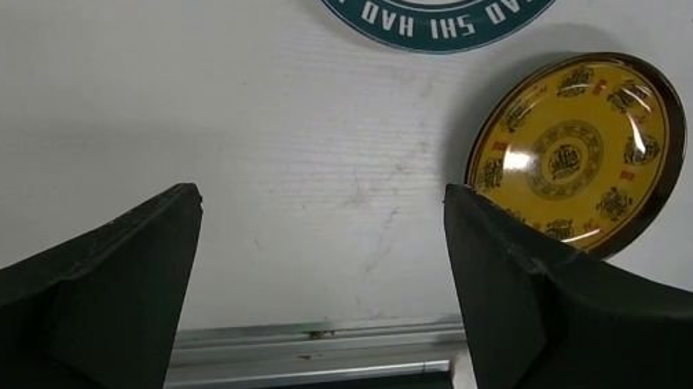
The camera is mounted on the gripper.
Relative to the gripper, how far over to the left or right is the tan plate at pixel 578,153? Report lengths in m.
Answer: right by 0.159
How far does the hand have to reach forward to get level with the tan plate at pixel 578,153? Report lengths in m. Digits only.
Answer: 0.126
